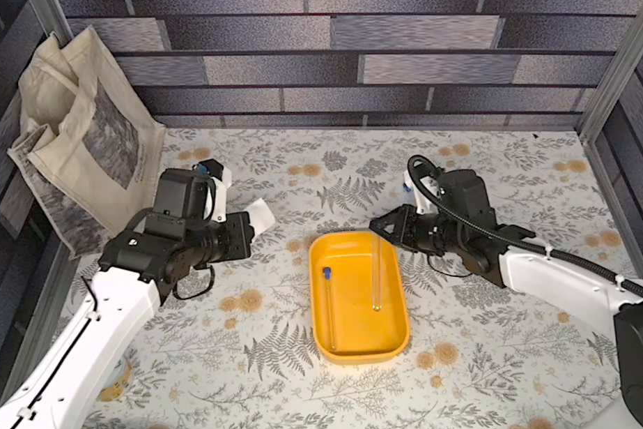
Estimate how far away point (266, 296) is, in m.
0.962
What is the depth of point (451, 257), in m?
1.013
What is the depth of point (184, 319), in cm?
93.2
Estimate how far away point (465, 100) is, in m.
1.218
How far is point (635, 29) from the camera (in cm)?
103.8
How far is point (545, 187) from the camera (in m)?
1.127
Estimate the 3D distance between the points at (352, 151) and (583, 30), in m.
0.559
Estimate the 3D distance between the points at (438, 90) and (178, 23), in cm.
60.7
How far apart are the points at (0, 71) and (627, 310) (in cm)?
98.7
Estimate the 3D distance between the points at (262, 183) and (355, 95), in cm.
30.9
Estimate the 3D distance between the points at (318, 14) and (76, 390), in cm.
82.4
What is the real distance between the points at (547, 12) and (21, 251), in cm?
113.5
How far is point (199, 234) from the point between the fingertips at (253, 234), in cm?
16.3
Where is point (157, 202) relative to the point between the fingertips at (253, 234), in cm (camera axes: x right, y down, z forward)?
-8.7, -6.1, -20.7
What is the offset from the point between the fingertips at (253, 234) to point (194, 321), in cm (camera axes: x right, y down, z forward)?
-12.4, 17.4, 12.0
